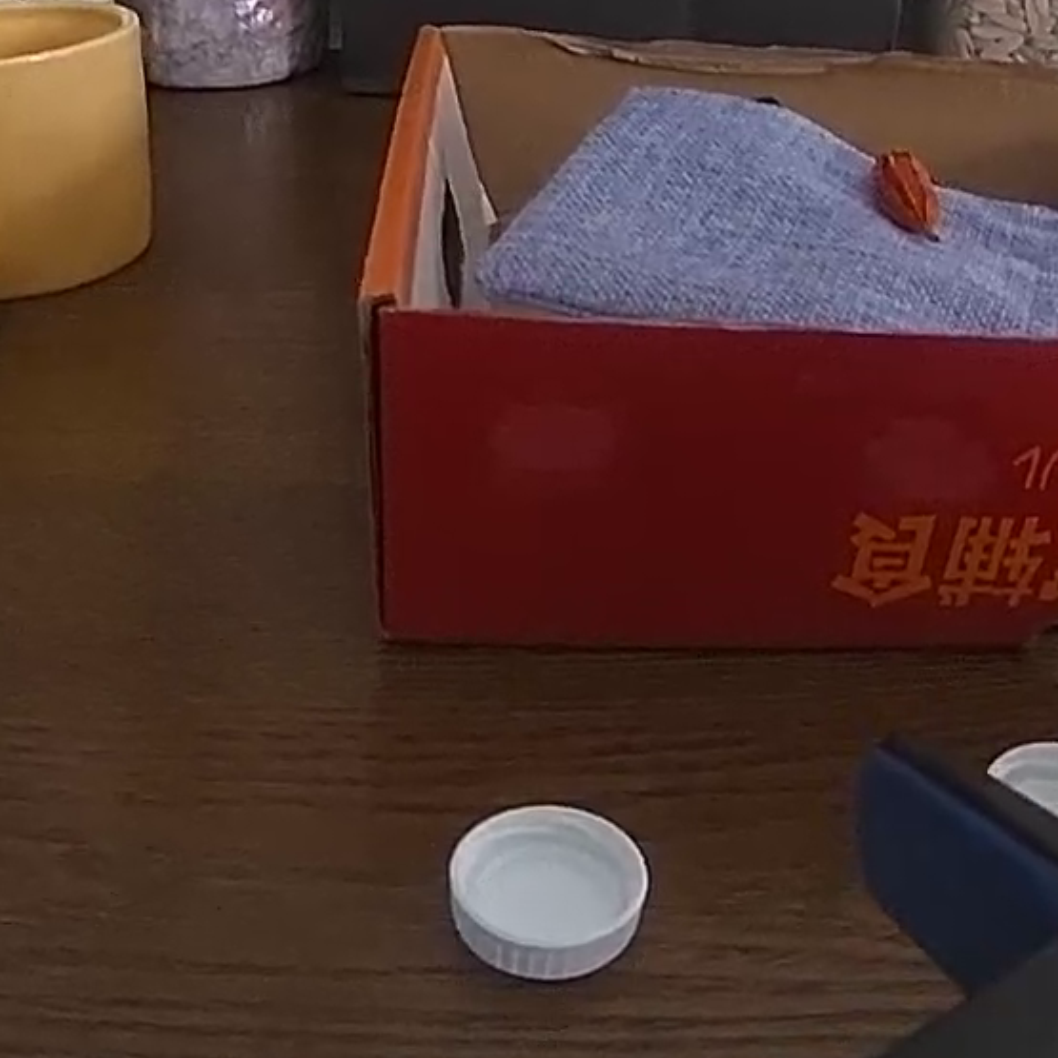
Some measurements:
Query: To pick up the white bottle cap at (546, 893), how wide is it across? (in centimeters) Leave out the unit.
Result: 3.0
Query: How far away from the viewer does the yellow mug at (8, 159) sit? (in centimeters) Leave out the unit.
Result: 40.9
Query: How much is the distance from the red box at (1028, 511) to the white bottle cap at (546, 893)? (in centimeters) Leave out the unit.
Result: 11.8
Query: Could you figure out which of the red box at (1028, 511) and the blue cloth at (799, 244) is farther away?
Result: blue cloth
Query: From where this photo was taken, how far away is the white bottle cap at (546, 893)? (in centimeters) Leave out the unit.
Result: 20.7
